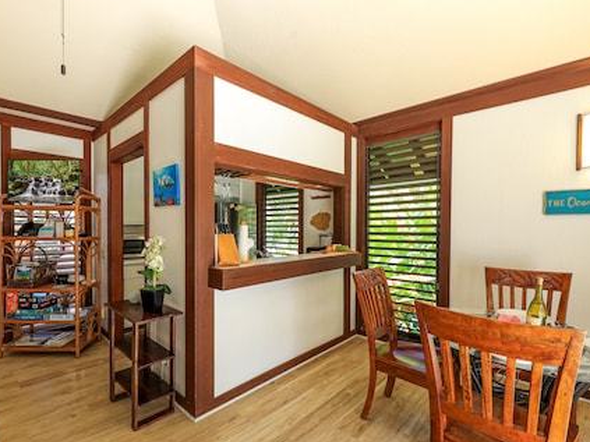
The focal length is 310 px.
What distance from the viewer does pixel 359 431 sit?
2033 millimetres

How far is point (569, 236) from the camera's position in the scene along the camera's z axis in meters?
2.69

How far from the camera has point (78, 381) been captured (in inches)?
91.6

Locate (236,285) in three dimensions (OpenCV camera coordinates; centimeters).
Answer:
(-41, 43, 204)

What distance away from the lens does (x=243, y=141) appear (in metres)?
2.35

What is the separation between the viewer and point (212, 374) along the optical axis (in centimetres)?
207

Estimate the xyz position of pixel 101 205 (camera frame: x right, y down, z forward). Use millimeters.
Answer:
(-2242, -173, 3289)

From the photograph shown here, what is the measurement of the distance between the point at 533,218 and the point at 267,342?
93.3 inches

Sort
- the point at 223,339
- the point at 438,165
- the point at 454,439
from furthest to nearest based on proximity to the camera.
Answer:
1. the point at 438,165
2. the point at 223,339
3. the point at 454,439

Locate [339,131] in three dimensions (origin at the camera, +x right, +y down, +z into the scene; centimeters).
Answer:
(43, -94, 345)

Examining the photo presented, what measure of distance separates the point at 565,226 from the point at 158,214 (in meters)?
3.16

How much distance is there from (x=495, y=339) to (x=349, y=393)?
1561 millimetres

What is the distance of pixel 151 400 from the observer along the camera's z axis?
188 cm

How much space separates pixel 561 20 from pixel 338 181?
6.20 ft

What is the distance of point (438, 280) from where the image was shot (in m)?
3.21

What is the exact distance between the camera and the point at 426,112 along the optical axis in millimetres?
3262

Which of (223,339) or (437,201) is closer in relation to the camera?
(223,339)

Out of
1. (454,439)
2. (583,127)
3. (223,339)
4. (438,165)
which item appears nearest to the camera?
(454,439)

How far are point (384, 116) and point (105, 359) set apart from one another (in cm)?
372

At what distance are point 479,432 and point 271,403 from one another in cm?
133

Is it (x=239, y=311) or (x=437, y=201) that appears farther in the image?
(x=437, y=201)

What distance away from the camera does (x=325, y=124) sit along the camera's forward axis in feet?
10.7
